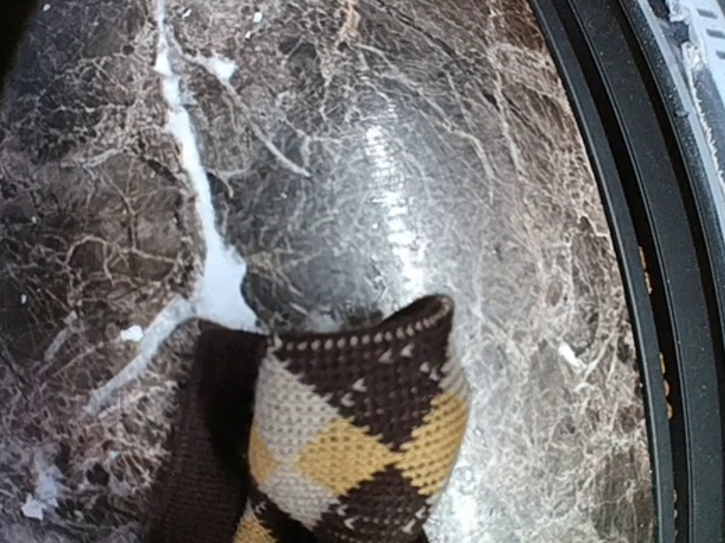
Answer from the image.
Camera-to-spot at <426, 320> range? Answer: The spot at <426, 320> appears at a camera distance of 6.9 centimeters.
how about the spot at <67, 6>, is it farther than 20 centimeters from the camera Answer: no
What's the spatial distance between the spot at <48, 24> and the spot at <67, 6>? Answer: Measured point to point, the spot at <48, 24> and the spot at <67, 6> are 0.8 centimeters apart.
